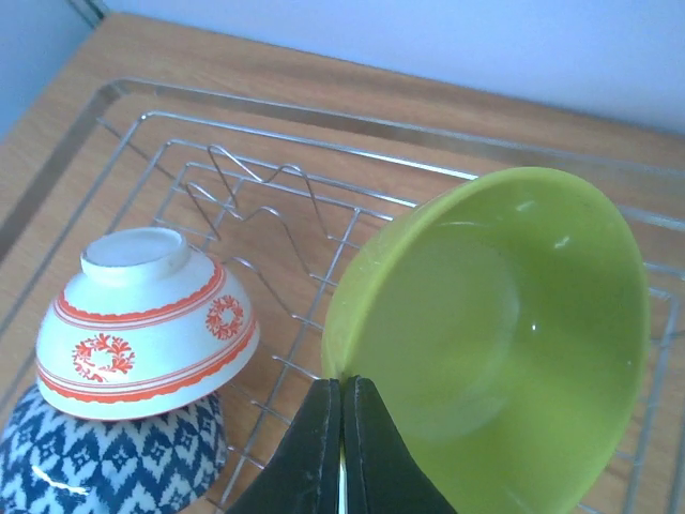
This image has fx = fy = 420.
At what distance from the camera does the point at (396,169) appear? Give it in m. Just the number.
0.335
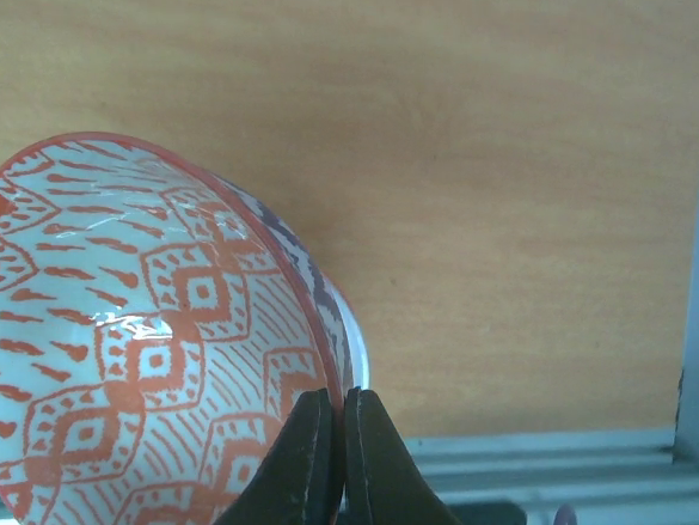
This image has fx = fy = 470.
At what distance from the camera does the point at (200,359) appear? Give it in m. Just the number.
0.146
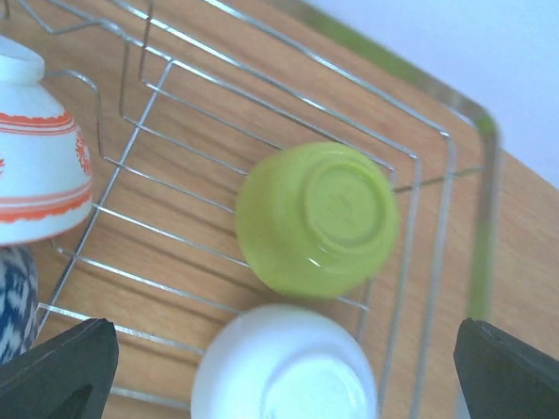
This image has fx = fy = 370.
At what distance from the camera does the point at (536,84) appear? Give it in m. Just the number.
0.318
